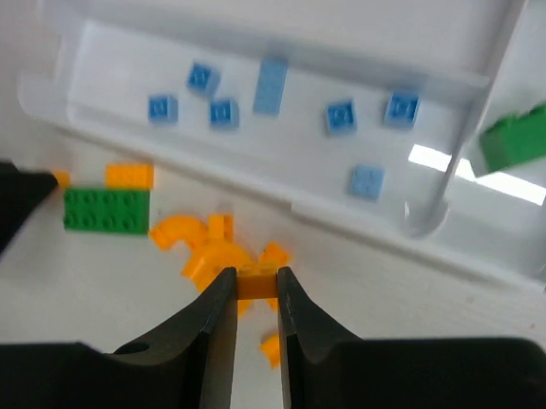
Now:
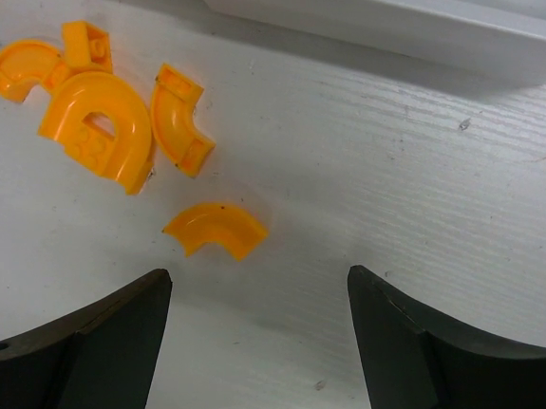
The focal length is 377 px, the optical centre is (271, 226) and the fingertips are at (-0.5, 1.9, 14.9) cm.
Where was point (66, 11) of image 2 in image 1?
[207, 198]
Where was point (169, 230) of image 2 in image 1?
[263, 349]
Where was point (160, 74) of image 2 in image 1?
[266, 248]
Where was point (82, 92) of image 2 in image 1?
[213, 253]
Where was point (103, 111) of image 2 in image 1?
[224, 266]
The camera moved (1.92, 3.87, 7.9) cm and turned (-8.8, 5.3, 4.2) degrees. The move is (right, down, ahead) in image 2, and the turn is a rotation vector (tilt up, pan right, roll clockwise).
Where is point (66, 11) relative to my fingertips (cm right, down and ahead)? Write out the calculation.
In image 1: (207, 198)
Lens distortion: small
Corrected for the turn = (207, 198) rotated by (8.8, -5.3, -4.2) degrees = (164, 144)
Shift in y = 144 - 11 = 133 px
Pixels from centre = 144 - 226 = -82 px
Depth = (focal length × move down - pixels from centre × move ahead) / shift = (377 × 3.87 - (-82) × 7.9) / 133 = (1458.99 - (-647.8)) / 133 = 2106.79 / 133 = 15.8 cm
Right of the camera ≈ -8.7 cm
Down from the camera ≈ -9.1 cm
From the fingertips = (right, down, depth) - fingertips = (-8.7, -9.1, 15.8) - (-0.5, 1.9, 14.9) = (-8.2, -11.0, 0.9) cm
Between the fingers? no
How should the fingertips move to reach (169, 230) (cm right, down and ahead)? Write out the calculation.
In image 1: (263, 349)
Lens distortion: small
Corrected for the turn = (263, 349) rotated by (8.8, -5.3, -4.2) degrees = (236, 289)
Shift in x = 236 - 169 = 67 px
Pixels from centre = 236 - 271 = -35 px
Depth = (focal length × move right - pixels from centre × move ahead) / shift = (377 × 1.92 - (-35) × 7.9) / 67 = (723.84 - (-276.5)) / 67 = 1000.34 / 67 = 14.9 cm
Right of the camera = (x - centre x) × depth / focal length = (169 - 271) × 14.9 / 377 = -4.0 cm
Down from the camera = (y - centre y) × depth / focal length = (230 - 226) × 14.9 / 377 = 0.2 cm
From the fingertips = (right, down, depth) - fingertips = (-4.0, 0.2, 14.9) - (-0.5, 1.9, 14.9) = (-3.5, -1.7, 0.0) cm
Between the fingers? maybe
